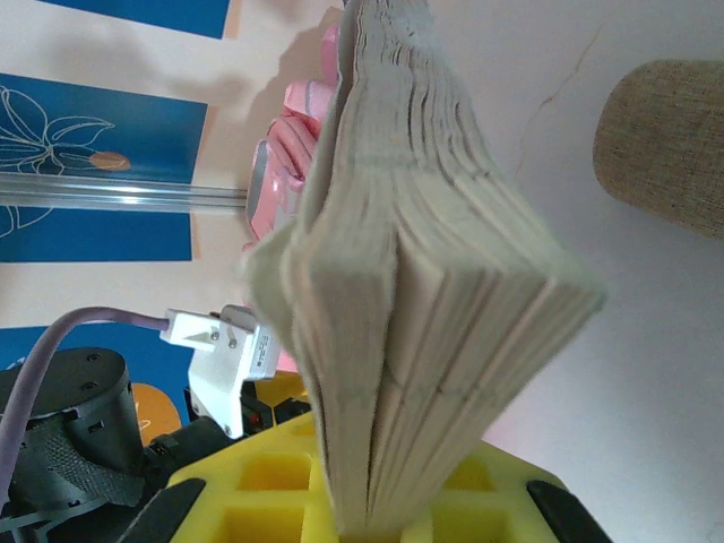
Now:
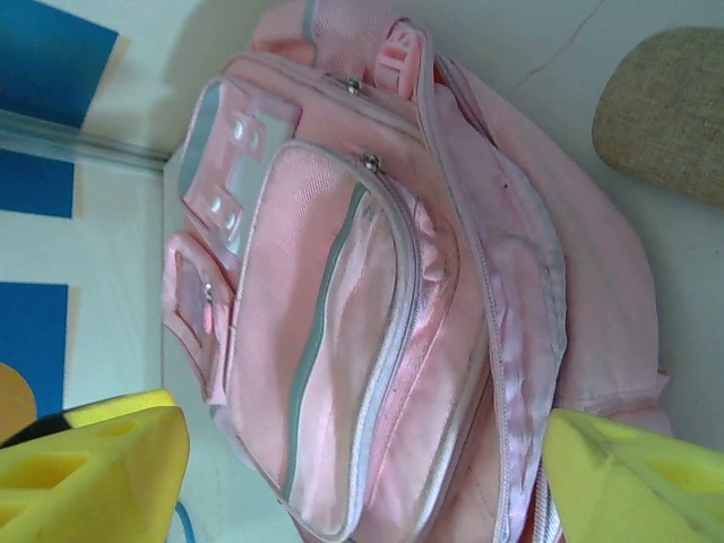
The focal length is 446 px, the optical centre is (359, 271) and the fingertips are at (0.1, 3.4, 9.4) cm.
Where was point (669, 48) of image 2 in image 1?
[645, 83]
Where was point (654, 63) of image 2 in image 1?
[634, 100]
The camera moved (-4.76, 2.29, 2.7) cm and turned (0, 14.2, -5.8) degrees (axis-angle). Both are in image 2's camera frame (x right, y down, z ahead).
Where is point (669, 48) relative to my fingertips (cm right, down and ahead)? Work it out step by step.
Same point in image 1: (645, 83)
Lens distortion: small
Corrected for the turn = (645, 83) rotated by (0, -14.2, 5.8) degrees = (523, 126)
Parallax in x = 523 - 669 = -146 px
Pixels from centre = 523 - 359 = 164 px
Depth = (focal length * move right - pixels from centre * move ahead) / parallax = (446 * (-4.76) - 164 * 2.7) / (-146) = (-2122.96 - 442.8) / (-146) = -2565.76 / (-146) = 17.6 cm
Right of the camera ≈ 12.4 cm
Down from the camera ≈ -9.0 cm
From the fingertips = (right, down, depth) - fingertips = (12.4, -9.0, 17.6) - (0.1, 3.4, 9.4) = (12.3, -12.4, 8.2) cm
If I closed now, would that point be between the fingertips? no
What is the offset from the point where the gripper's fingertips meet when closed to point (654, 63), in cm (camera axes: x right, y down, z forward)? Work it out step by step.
Same point in image 1: (634, 100)
Lens distortion: small
Corrected for the turn = (634, 100) rotated by (0, -14.2, 5.8) degrees = (513, 139)
Parallax in x = 513 - 654 = -141 px
Pixels from centre = 513 - 359 = 154 px
Depth = (focal length * move right - pixels from centre * move ahead) / parallax = (446 * (-4.76) - 154 * 2.7) / (-141) = (-2122.96 - 415.8) / (-141) = -2538.76 / (-141) = 18.0 cm
Right of the camera ≈ 12.1 cm
Down from the camera ≈ -8.5 cm
From the fingertips = (right, down, depth) - fingertips = (12.1, -8.5, 18.0) - (0.1, 3.4, 9.4) = (12.0, -11.9, 8.6) cm
If I closed now, would that point be between the fingertips? no
